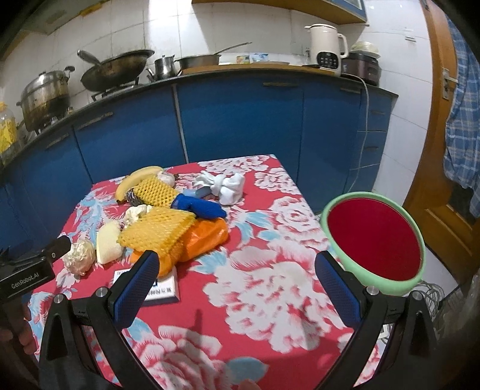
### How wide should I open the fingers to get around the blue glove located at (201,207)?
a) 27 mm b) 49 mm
a)

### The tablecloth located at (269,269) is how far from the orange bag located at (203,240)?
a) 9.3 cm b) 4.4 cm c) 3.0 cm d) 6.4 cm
a)

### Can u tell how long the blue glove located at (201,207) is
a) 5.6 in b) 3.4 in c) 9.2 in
b)

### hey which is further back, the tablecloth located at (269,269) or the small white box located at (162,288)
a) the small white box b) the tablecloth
b)

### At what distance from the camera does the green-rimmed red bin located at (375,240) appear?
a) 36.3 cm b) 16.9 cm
a)

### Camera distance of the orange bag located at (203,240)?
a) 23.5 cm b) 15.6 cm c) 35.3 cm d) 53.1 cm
a)

